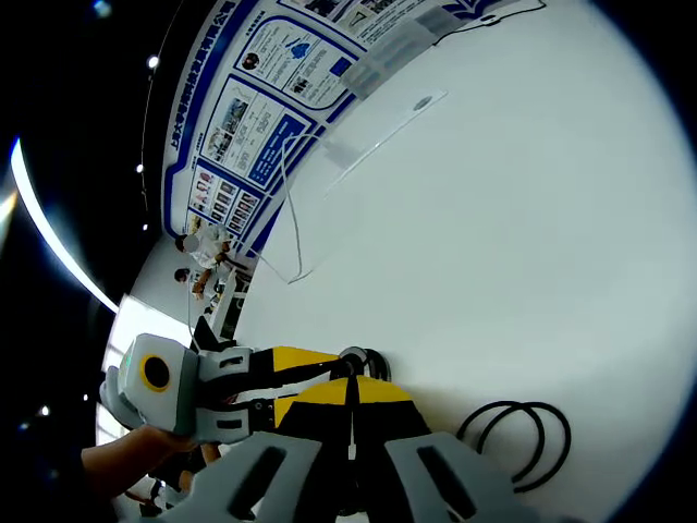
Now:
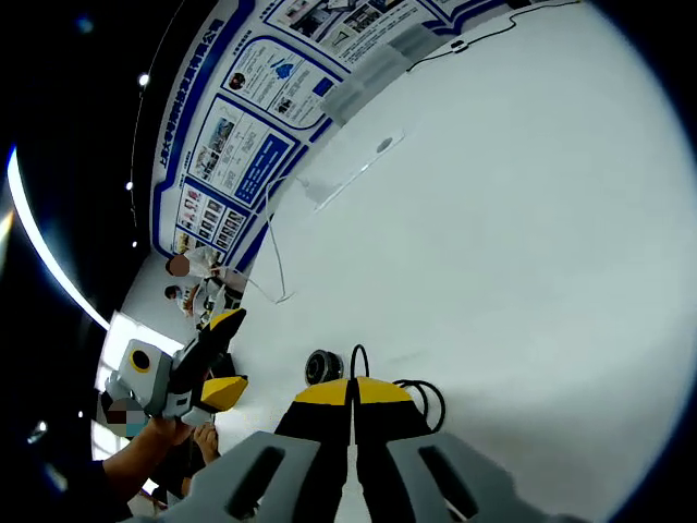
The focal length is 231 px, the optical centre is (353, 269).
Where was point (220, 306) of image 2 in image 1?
[230, 289]
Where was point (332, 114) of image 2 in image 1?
[355, 89]
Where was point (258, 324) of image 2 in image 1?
[269, 307]
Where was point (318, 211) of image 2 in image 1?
[342, 178]
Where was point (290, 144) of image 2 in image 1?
[306, 124]
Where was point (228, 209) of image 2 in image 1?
[241, 191]
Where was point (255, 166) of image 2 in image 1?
[269, 147]
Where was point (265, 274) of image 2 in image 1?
[279, 251]
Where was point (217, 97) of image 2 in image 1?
[230, 77]
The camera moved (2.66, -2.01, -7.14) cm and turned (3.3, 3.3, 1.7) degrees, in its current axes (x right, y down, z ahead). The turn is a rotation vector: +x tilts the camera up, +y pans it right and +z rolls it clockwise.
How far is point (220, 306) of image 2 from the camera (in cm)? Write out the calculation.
In image 1: (230, 289)
Lens distortion: too large to triangulate
Depth ≈ 180.9 cm
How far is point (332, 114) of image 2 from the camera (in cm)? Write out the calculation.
In image 1: (355, 89)
Lens distortion: too large to triangulate
Depth ≈ 82.0 cm
